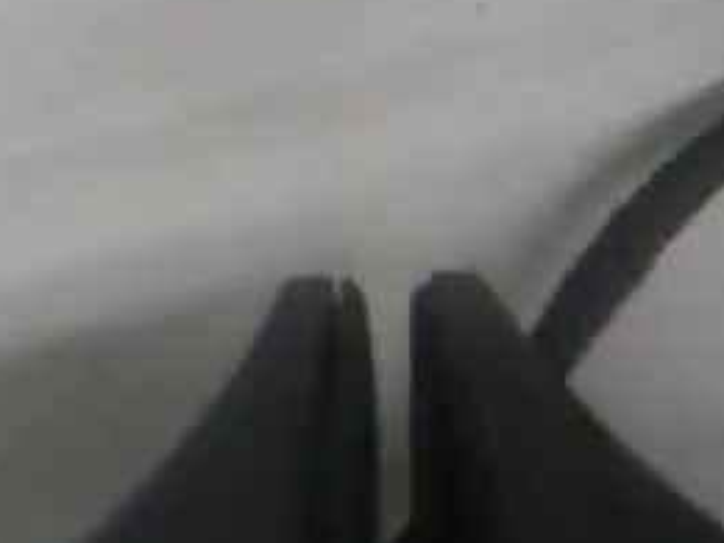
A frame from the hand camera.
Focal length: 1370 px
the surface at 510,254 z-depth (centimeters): 18.5
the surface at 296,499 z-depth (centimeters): 8.2
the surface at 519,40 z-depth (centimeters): 17.9
